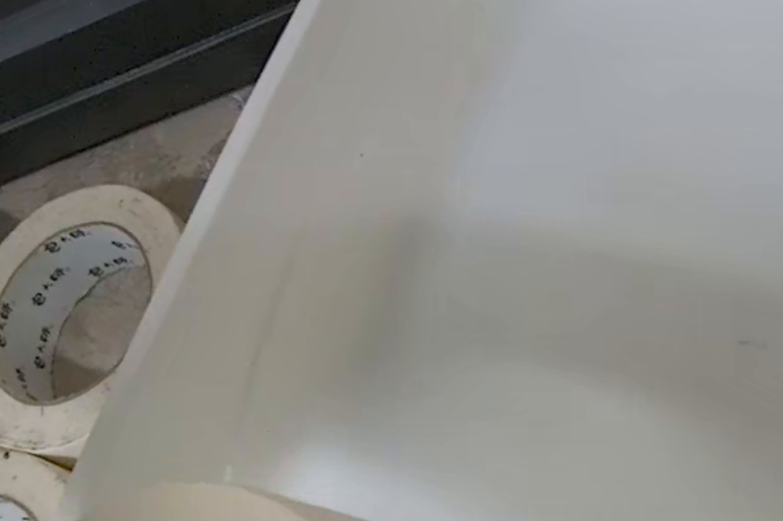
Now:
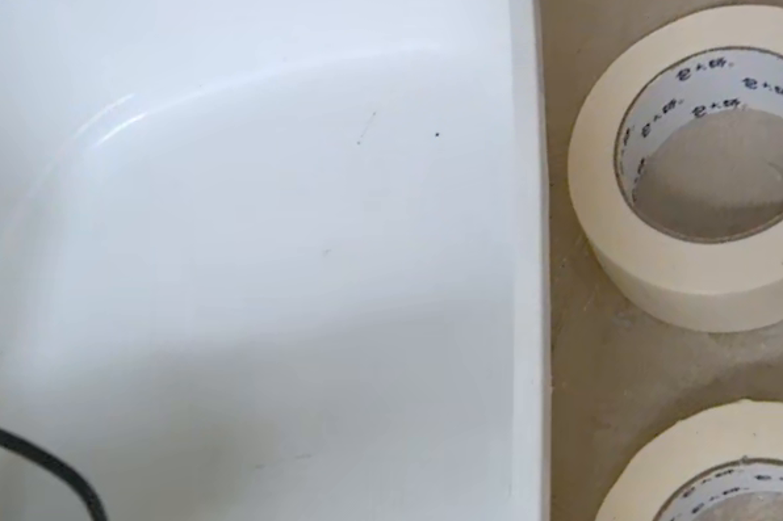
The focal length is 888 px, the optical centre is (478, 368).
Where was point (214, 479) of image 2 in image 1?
[684, 339]
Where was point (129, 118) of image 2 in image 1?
out of view
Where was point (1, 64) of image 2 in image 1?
out of view
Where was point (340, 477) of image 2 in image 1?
out of view
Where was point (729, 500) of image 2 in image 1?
out of view
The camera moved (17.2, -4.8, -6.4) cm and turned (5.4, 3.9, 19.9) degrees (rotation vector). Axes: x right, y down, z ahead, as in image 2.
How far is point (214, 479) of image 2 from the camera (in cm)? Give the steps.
Same point in image 1: (684, 339)
Lens distortion: small
Without the rotation = (684, 339) rotated by (-5.4, -3.9, -19.9) degrees = (615, 364)
Parallax in x = 615 - 214 = 401 px
Pixels from centre = 615 - 478 = 137 px
Depth = (focal length * move right - pixels from centre * move ahead) / parallax = (888 * 17.2 - 137 * (-6.4)) / 401 = (15273.6 - (-876.8)) / 401 = 16150.4 / 401 = 40.3 cm
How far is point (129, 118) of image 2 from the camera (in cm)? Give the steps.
Same point in image 1: out of view, so can't triangulate
Estimated depth: about 48.9 cm
